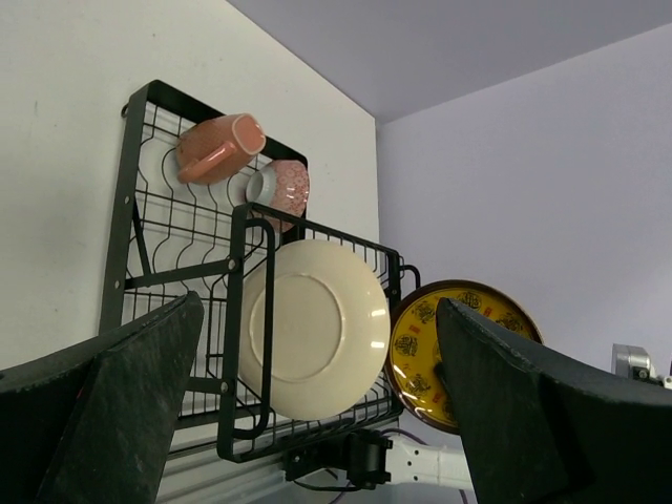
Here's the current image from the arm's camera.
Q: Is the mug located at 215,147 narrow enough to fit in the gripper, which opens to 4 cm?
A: No
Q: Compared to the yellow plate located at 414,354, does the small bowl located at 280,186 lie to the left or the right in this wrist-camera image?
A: Left
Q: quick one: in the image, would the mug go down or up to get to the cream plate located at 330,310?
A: Down
